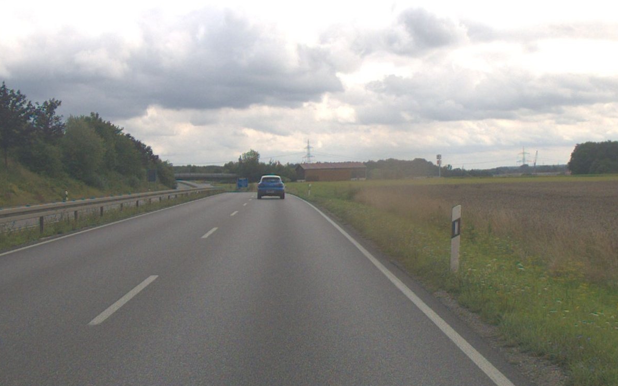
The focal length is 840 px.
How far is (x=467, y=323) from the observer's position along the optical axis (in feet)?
28.8

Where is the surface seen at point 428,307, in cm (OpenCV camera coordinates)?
(136, 125, 963)

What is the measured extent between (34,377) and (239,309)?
357 centimetres

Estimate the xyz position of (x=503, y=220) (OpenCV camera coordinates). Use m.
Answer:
(5.33, 0.71, 23.05)

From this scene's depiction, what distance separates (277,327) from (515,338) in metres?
2.32

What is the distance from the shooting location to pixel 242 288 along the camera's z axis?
11217 mm

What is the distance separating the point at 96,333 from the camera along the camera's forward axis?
26.7 feet

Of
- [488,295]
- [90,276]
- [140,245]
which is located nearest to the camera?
[488,295]

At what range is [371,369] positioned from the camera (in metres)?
6.73

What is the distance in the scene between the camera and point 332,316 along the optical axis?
9.10 meters

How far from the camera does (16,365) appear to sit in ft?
22.1

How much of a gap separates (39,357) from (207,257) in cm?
836

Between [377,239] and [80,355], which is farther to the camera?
[377,239]

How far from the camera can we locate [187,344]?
7.62 m

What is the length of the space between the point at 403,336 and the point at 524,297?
7.41 feet

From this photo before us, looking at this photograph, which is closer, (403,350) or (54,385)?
(54,385)

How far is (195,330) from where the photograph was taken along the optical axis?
27.1ft

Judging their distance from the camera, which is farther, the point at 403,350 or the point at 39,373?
the point at 403,350

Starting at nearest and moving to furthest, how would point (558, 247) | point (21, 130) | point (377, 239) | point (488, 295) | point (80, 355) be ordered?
point (80, 355)
point (488, 295)
point (558, 247)
point (377, 239)
point (21, 130)

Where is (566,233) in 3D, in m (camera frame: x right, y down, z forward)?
(5.54, 0.82, 18.07)

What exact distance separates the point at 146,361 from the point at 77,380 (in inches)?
30.0

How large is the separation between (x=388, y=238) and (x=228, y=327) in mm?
10637

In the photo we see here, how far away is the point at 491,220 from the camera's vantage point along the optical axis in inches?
893
